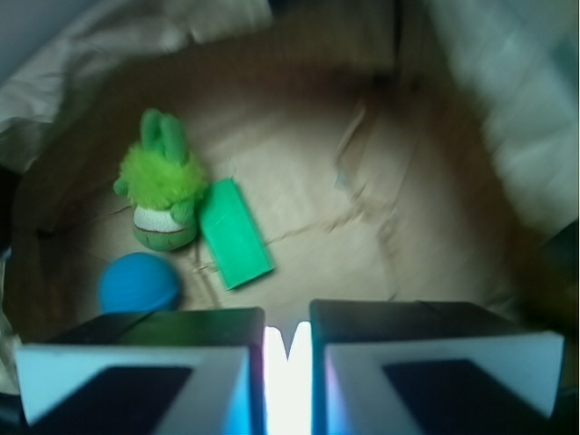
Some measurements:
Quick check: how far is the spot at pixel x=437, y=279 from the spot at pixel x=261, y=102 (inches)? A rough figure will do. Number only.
6
